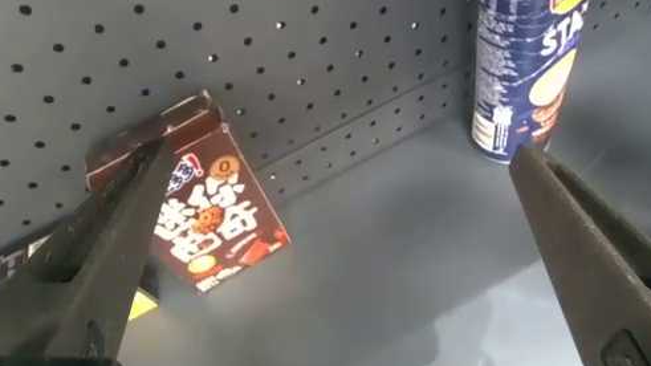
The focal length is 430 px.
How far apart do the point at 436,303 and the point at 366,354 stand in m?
0.064

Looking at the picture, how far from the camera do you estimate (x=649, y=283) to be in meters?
0.083

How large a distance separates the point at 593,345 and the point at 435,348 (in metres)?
0.231

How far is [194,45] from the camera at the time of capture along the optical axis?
0.884 ft

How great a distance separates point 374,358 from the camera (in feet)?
1.009

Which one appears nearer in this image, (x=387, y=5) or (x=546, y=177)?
(x=546, y=177)

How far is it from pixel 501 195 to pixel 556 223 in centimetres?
27.8

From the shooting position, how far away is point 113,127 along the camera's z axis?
28.3cm

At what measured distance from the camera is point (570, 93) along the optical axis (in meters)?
0.418

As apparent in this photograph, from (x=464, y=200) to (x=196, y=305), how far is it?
0.789 feet

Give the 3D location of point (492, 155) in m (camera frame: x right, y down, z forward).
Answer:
(0.143, -0.024, 0.377)

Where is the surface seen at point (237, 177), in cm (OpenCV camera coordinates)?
(-6.0, -0.4, 29.7)

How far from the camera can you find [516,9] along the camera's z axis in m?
0.265

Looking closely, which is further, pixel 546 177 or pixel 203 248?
pixel 203 248

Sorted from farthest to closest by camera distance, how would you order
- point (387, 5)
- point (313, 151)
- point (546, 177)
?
1. point (313, 151)
2. point (387, 5)
3. point (546, 177)

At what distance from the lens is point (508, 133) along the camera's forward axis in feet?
1.141

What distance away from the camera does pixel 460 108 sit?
0.424 m

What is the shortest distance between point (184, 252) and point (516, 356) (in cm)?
24.1

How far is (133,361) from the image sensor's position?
0.342 m

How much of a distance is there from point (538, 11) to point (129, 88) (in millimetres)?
255

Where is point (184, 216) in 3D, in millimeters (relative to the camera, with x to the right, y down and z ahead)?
(-97, 23, 297)

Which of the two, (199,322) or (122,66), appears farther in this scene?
(199,322)

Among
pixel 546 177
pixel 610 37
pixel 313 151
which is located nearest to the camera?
pixel 546 177
